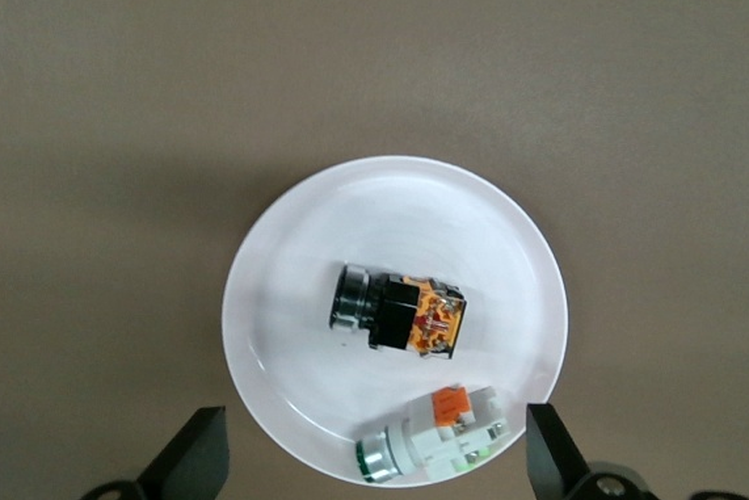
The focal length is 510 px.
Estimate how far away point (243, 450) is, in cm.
30.0
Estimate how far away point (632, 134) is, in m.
0.278
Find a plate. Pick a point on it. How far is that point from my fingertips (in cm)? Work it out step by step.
Where the fingertips would meet: at (376, 414), depth ≈ 16.4 cm
Plate: at (420, 217), depth ≈ 27.9 cm
Forward = object depth - fingertip depth = 27.9 - 16.4 = 11.5 cm
Right of the fingertips ≈ 1.7 cm
Down from the fingertips ≈ -6.6 cm
Straight-line distance = √(forward² + right² + down²) = √(11.5² + 1.7² + (-6.6)²) = 13.4 cm
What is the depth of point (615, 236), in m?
0.286
